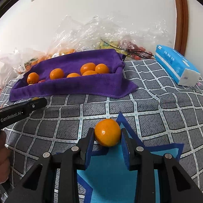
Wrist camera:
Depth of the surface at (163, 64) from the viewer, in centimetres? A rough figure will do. about 23 centimetres
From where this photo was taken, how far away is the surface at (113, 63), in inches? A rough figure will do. about 9 inches
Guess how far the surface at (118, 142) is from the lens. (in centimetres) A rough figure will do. about 11 centimetres
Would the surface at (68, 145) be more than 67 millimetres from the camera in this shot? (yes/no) yes
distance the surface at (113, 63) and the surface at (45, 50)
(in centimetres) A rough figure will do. about 49 centimetres
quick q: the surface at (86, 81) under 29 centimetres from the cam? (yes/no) yes
